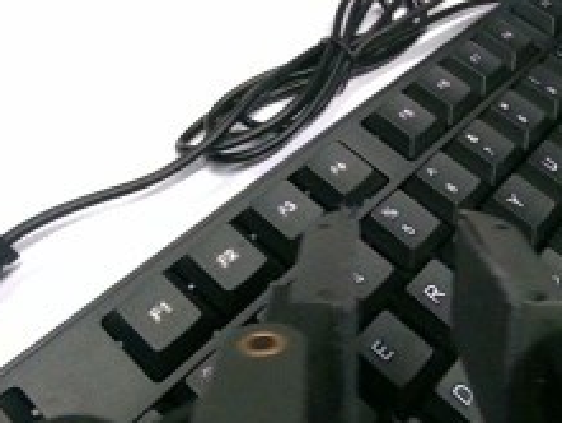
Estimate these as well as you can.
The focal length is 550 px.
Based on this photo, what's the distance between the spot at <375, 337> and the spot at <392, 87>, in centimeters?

Roughly 8.4 cm.

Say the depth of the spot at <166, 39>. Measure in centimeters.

Roughly 20.8 cm.

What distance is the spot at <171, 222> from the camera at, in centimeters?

Roughly 16.0 cm.

